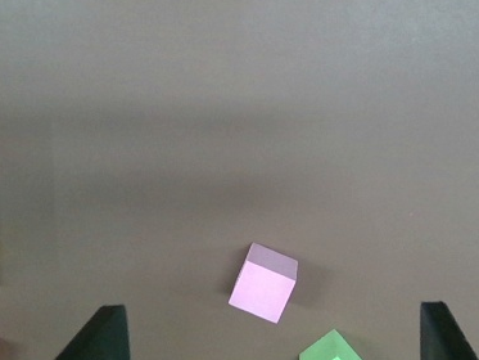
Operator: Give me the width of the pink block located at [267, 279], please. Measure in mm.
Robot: About 63 millimeters across.
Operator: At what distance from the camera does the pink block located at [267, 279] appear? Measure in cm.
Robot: 58.1 centimeters from the camera.
